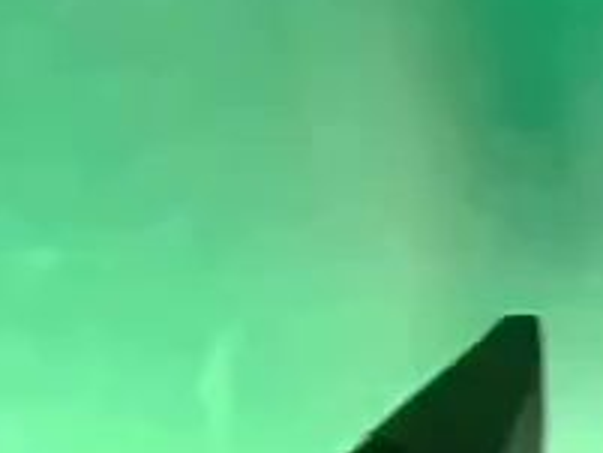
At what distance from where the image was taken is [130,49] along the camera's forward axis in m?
0.112

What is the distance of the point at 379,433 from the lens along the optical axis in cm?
7.6

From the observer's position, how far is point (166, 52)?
111 millimetres

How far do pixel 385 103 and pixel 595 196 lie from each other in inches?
1.05

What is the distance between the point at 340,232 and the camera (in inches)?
4.71

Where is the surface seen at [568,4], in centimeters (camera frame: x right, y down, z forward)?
(2.7, -2.3, 9.7)

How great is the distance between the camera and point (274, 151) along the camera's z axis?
116mm

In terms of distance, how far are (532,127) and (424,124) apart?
12mm

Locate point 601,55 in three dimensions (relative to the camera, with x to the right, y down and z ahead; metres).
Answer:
(0.032, -0.018, 0.099)

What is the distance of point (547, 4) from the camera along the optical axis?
97mm

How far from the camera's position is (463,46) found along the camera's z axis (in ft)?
0.335

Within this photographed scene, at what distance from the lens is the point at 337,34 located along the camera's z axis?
10.5 cm

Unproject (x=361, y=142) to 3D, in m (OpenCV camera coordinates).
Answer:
(0.007, -0.010, 0.112)

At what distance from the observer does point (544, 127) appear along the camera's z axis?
0.105m
